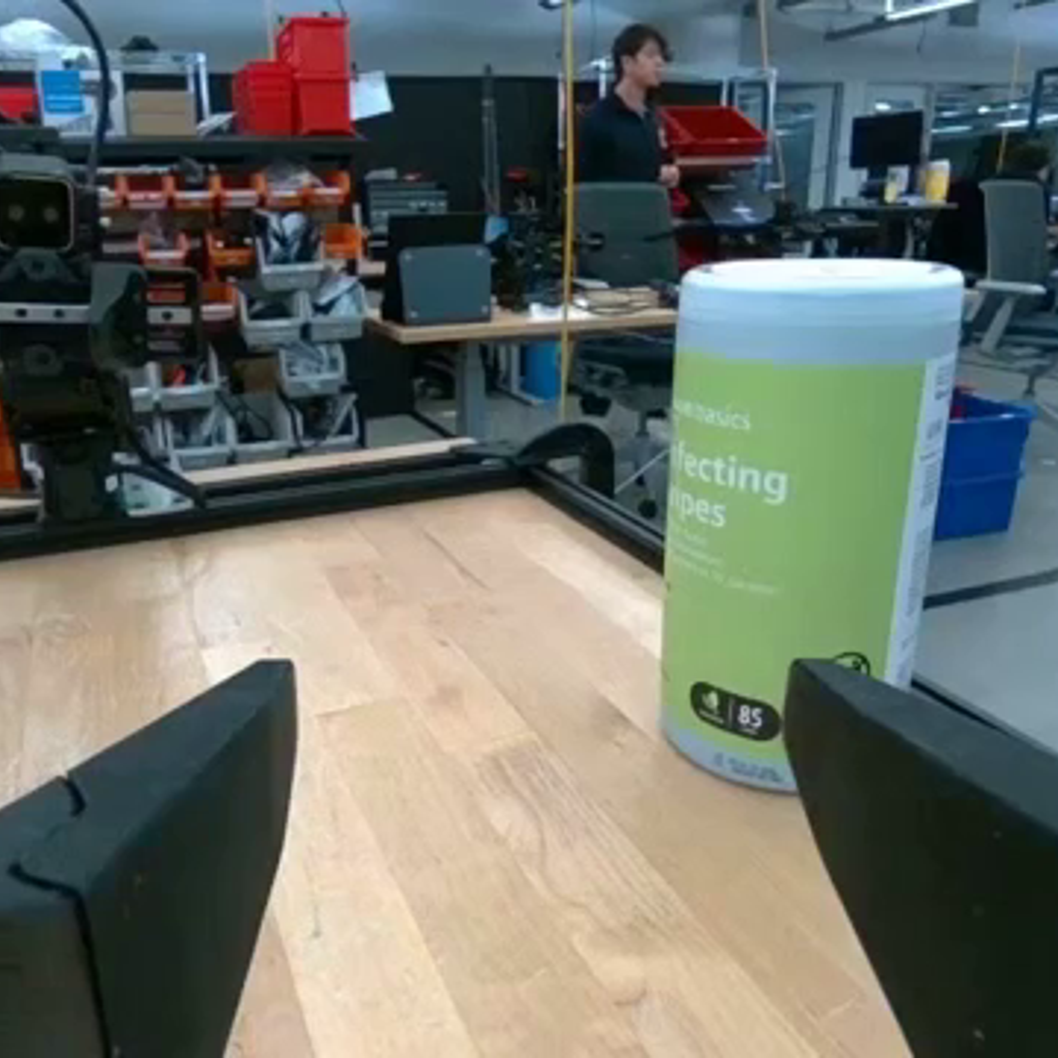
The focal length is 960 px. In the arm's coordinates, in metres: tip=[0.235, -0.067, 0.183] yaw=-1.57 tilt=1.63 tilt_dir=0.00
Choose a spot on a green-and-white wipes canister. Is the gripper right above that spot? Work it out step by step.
Green-and-white wipes canister: at (818, 339)
Going straight down, the gripper lands: below the picture
Error right in the picture ≈ 0.122 m
Error up in the picture ≈ 0.243 m
Picture right, in the arm's axes = (cos(yaw), sin(yaw)) = (cos(-1.57), sin(-1.57)) = (0.001, -1.000)
Picture up, in the arm's axes = (-sin(yaw), cos(yaw)) = (1.000, 0.001)
Move = error right × picture right + error up × picture up = 0.122 × (0.001, -1.000) + 0.243 × (1.000, 0.001) = (0.243, -0.122) m
Target = tip + move = (0.235, -0.067) + (0.243, -0.122) = (0.478, -0.189) m
Distance to move = √(0.243² + (-0.122)²) = 0.272 m
Lined up (within 0.02 m)? 0.272 ≥ 0.02, so no
